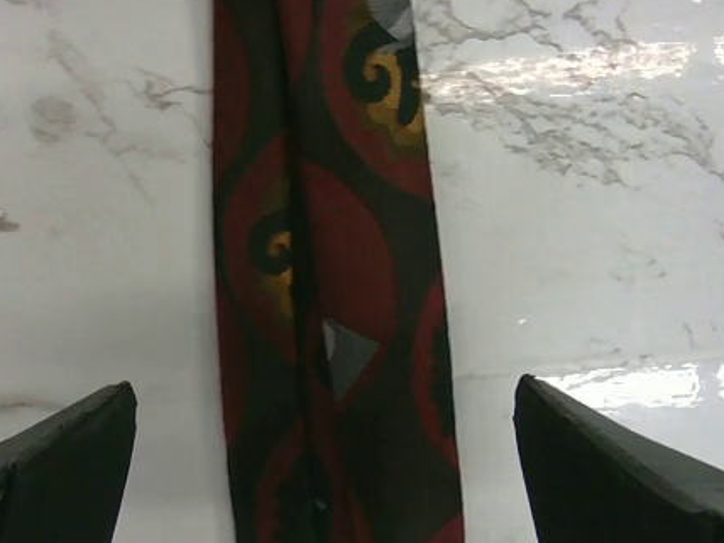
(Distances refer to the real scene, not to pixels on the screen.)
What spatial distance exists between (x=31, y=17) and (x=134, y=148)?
4.4 centimetres

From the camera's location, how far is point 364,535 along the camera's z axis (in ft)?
0.58

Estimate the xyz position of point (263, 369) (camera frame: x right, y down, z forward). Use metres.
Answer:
(-0.027, 0.027, 0.178)

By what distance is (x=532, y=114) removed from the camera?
17.6 centimetres

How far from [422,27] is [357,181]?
0.142 ft

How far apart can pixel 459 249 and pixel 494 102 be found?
39 millimetres

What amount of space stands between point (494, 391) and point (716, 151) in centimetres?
8.4

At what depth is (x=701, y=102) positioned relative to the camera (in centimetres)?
17.5

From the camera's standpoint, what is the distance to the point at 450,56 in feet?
0.58

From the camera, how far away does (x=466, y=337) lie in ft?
0.60

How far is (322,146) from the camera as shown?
16.9 centimetres

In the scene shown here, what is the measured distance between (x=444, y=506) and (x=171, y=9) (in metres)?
0.15

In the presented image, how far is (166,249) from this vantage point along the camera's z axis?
7.12 inches

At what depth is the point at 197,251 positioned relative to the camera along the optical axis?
181mm

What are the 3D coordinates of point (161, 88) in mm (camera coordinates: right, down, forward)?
(-54, -49, 177)

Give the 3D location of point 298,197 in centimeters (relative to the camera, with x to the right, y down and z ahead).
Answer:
(-1.7, -1.9, 17.4)

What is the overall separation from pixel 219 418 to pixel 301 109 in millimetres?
88

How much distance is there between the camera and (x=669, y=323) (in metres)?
0.18
